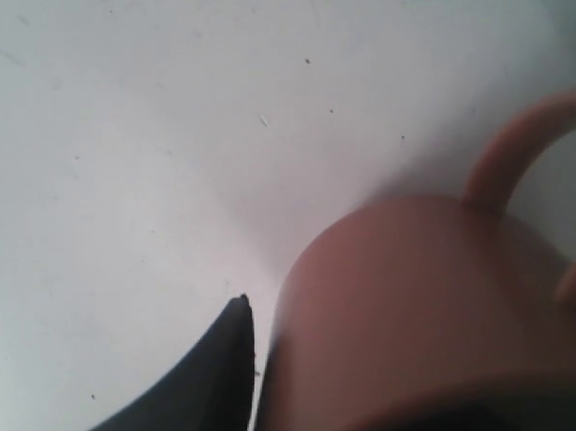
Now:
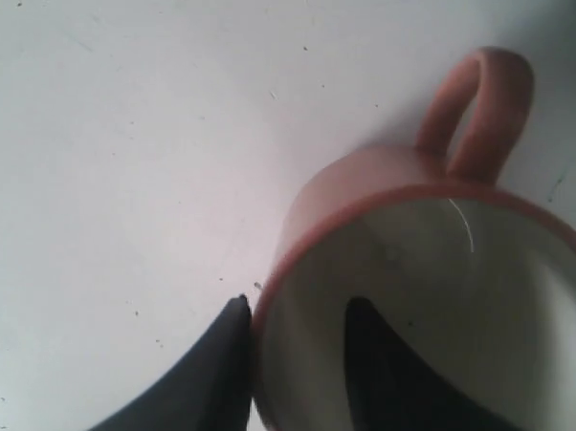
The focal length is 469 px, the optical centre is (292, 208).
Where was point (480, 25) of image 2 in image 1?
[545, 29]
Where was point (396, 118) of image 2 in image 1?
[429, 154]
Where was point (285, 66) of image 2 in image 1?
[280, 84]
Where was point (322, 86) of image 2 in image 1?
[330, 111]
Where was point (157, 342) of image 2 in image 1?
out of view
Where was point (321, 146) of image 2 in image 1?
[329, 190]
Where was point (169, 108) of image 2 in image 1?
[126, 140]
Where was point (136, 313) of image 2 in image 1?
[91, 400]
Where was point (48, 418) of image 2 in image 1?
out of view
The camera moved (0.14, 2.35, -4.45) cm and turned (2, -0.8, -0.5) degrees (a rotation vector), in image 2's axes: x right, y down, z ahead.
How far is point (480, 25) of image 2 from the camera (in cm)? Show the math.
Same point in image 1: (545, 29)
Lens distortion: small
Without the rotation = (545, 29) rotated by (-2, 0.8, 0.5) degrees = (552, 48)
Parallax in x = 552 - 480 = 72 px
Pixels from centre = 552 - 292 = 260 px
Depth = (focal length * move right - pixels from centre * move ahead) / parallax = (469 * 0.14 - 260 * (-4.45)) / 72 = (65.66 - (-1157)) / 72 = 1222.66 / 72 = 17.0 cm
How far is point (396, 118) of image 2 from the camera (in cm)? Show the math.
Same point in image 1: (429, 154)
Lens distortion: small
Without the rotation = (429, 154) rotated by (-2, 0.8, 0.5) degrees = (436, 172)
Parallax in y = 172 - 118 = 54 px
Pixels from centre = 172 - 208 = -36 px
Depth = (focal length * move down - pixels from centre * move ahead) / parallax = (469 * 2.35 - (-36) * (-4.45)) / 54 = (1102.15 - 160.2) / 54 = 941.95 / 54 = 17.4 cm
